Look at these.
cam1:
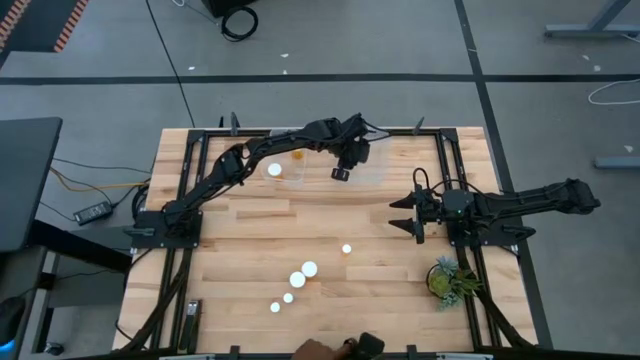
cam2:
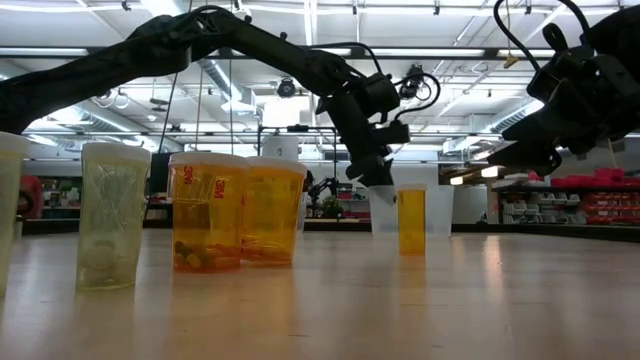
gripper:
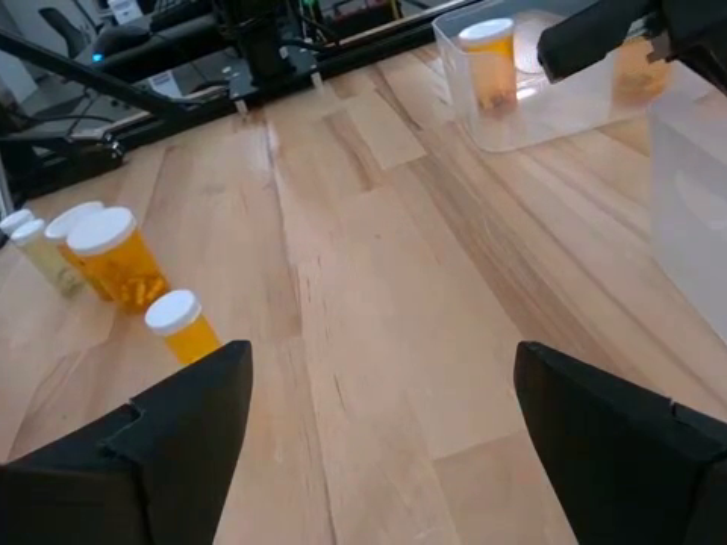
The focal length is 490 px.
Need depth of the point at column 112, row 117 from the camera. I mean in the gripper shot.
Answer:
27in
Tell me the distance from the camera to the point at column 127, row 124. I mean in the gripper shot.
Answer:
26in
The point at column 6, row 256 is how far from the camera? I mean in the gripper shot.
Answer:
20in
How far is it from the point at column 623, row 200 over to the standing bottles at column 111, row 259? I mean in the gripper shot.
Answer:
13in
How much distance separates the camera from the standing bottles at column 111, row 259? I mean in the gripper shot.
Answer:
13in
